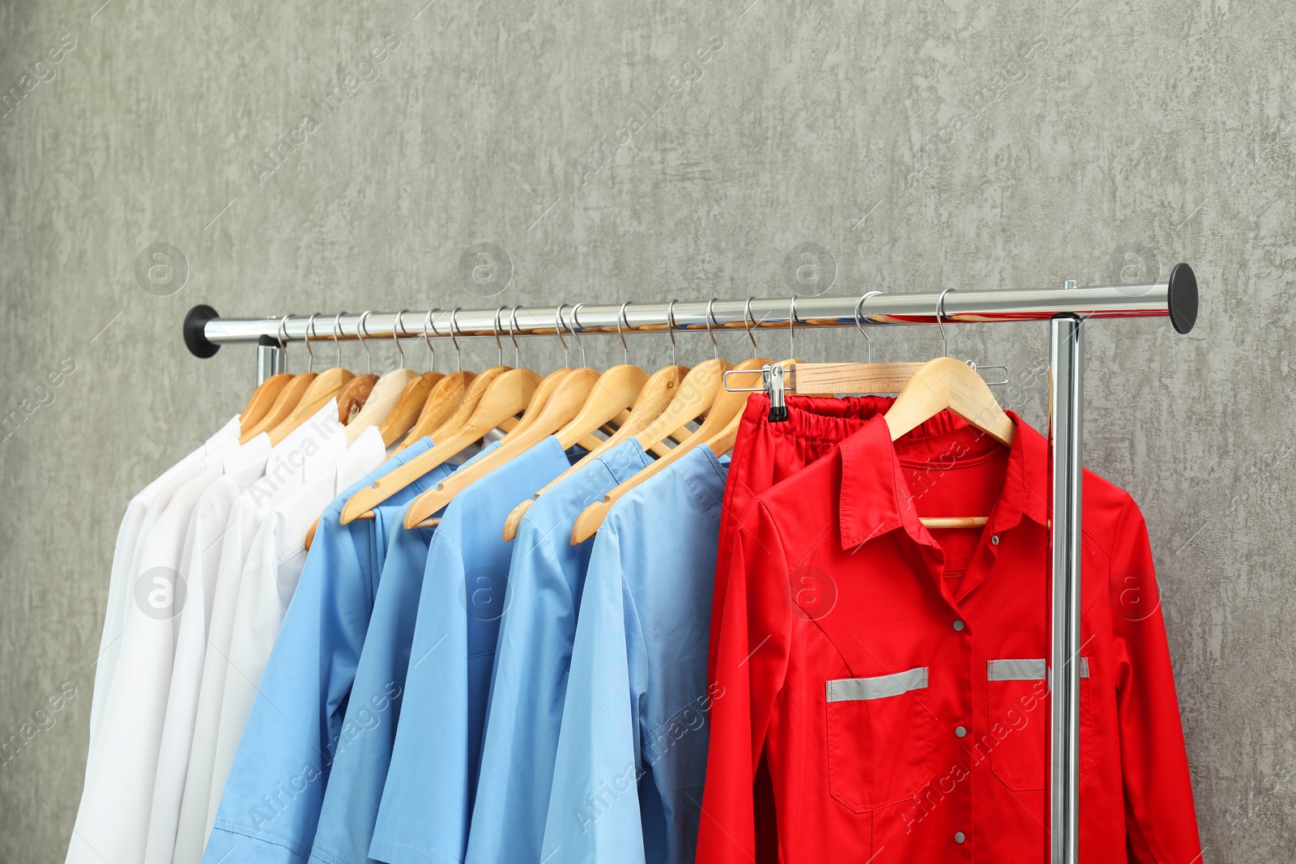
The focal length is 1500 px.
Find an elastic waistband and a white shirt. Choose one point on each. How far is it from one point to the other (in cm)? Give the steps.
Elastic waistband: at (836, 419), depth ≈ 140.1 cm
White shirt: at (280, 585), depth ≈ 145.3 cm
Gap in the image plane ≈ 55.5 cm
Depth gap = 145.3 − 140.1 = 5.2 cm
Straight-line distance = √(gap in the image plane² + depth gap²) = √(55.5² + 5.2²) = 55.7 cm
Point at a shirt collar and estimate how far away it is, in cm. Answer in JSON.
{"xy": [891, 486], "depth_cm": 132.9}
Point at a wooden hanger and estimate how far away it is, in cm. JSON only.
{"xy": [453, 442], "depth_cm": 152.0}
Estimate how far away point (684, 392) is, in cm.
147.3
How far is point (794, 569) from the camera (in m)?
1.308
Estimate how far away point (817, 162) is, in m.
1.835
